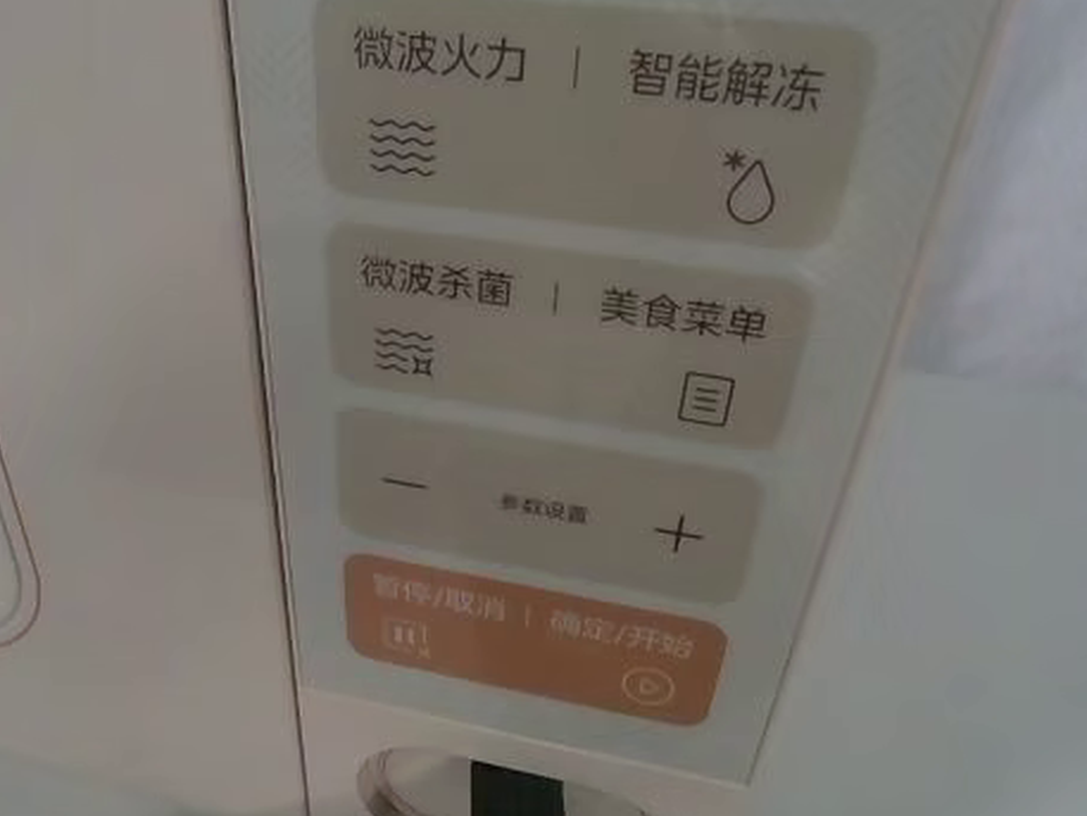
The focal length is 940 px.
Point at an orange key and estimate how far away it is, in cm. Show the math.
Pixel: (529, 641)
Endpoints: (345, 599), (719, 679)
Apparent size = sqrt((719 - 345)^2 + (679 - 599)^2) = 382 px
True size: about 5.9 cm
Depth = focal length * true size / apparent size = 940 * 5.9 / 382 = 14.5 cm
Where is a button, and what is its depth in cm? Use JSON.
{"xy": [403, 788], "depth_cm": 17.7}
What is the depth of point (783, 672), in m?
0.136
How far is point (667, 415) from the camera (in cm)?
11.7
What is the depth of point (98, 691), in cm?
18.5
